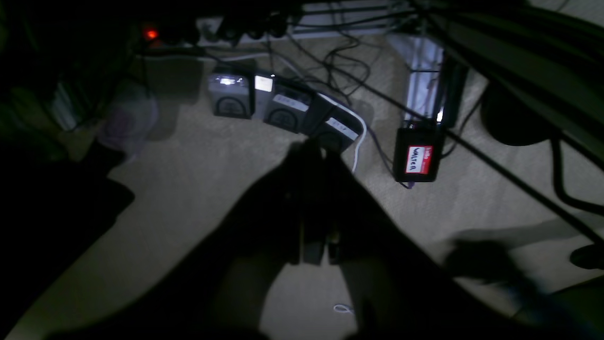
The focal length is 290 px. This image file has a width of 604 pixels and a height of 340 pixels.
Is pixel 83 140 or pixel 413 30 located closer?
pixel 413 30

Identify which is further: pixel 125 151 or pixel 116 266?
pixel 116 266

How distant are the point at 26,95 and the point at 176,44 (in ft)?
1.274

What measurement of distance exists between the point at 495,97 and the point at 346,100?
0.321 m

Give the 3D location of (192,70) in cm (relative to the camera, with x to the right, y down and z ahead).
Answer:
(-24.5, -22.2, 65.5)

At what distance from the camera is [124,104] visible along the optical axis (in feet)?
2.126

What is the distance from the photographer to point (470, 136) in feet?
2.266

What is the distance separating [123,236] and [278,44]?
85.9 cm

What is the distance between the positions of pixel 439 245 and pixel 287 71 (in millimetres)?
706

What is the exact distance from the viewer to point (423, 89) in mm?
577

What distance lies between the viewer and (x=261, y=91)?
0.656m

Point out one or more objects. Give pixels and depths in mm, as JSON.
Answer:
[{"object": "red label", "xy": [419, 159], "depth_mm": 653}]

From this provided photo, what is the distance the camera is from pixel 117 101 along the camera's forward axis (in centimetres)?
64.1

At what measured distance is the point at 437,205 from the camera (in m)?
0.815

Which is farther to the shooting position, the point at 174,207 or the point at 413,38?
the point at 174,207

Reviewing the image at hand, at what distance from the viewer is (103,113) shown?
2.125 ft

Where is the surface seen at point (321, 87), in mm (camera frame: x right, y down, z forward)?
(46, -187, 657)

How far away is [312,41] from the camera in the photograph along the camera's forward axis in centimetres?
60.3
